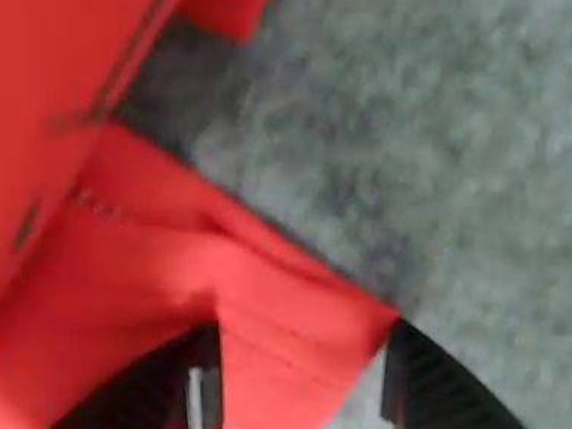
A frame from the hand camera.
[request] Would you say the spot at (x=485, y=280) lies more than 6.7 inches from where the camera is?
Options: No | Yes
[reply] No
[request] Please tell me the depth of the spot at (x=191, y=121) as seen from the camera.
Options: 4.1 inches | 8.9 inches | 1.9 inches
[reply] 4.1 inches
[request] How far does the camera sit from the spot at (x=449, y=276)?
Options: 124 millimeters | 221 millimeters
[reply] 124 millimeters
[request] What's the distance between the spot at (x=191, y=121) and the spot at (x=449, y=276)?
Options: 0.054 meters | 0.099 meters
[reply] 0.054 meters
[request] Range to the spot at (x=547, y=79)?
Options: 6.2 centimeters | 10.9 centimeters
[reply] 10.9 centimeters
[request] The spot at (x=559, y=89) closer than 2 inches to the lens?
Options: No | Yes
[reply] No
